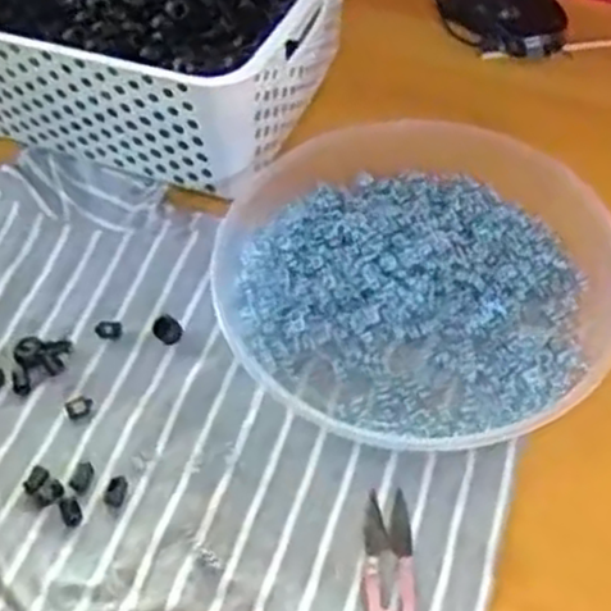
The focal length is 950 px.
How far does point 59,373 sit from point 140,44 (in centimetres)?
23.1

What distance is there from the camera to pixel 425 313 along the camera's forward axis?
1.789 feet

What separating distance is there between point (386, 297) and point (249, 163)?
4.94 inches

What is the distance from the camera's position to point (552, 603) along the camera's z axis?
1.507ft

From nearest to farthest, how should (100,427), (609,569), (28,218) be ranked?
1. (609,569)
2. (100,427)
3. (28,218)

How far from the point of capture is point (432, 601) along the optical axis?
0.461 metres

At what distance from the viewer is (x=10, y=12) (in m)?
0.675

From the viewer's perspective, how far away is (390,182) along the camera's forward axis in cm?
60.3

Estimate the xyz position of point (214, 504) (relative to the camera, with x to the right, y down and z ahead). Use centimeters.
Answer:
(-4.6, 10.0, 49.5)

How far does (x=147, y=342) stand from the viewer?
55.7cm

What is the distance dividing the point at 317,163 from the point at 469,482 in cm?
22.0

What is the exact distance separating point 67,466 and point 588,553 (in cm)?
26.7

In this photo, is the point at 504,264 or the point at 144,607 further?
the point at 504,264

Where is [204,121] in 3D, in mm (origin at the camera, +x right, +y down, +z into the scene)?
(-60, -109, 558)

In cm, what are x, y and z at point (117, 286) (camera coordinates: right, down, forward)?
(-11.4, -1.2, 58.1)

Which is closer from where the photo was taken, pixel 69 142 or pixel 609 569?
pixel 609 569

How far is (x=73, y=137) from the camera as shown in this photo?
62.3 centimetres

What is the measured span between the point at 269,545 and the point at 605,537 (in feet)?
0.540

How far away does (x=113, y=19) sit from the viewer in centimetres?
66.1

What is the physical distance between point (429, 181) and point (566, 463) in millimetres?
197

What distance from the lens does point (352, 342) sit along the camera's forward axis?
1.769 ft

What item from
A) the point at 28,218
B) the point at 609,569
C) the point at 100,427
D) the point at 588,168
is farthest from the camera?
the point at 588,168
